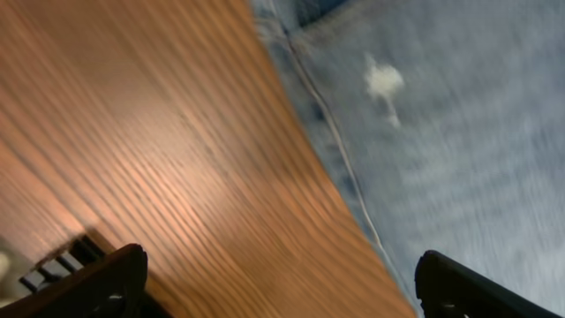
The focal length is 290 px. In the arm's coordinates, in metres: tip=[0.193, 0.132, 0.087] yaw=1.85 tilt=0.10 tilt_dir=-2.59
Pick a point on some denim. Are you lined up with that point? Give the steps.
Denim: pixel (422, 79)
Spot straight below the gripper: (285, 157)
Offset right in the image ≈ 0.079 m
Offset up in the image ≈ 0.050 m
Image right, in the arm's axes = (cos(yaw), sin(yaw)) = (cos(1.85), sin(1.85)) = (-0.276, 0.961)
Image up, in the arm's axes = (-sin(yaw), cos(yaw)) = (-0.961, -0.276)
Move = offset right * image right + offset up * image up = 0.079 * (-0.276, 0.961) + 0.050 * (-0.961, -0.276) = (-0.070, 0.062) m
New position = tip + move = (0.193, 0.132) + (-0.070, 0.062) = (0.123, 0.194) m
Distance to move = sqrt((-0.070)^2 + 0.062^2) = 0.094 m
Lined up (within 0.02 m)? 0.094 >= 0.02, so no
